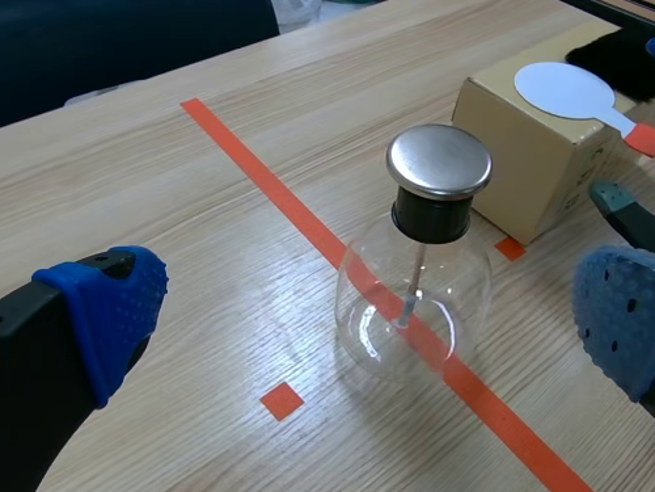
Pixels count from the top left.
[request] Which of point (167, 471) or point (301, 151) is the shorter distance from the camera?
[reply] point (167, 471)
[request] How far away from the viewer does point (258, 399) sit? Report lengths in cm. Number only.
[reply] 32.2
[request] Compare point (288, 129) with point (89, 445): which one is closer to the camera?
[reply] point (89, 445)
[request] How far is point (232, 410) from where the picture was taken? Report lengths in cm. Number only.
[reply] 31.7
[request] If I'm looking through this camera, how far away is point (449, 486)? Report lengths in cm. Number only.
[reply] 29.0
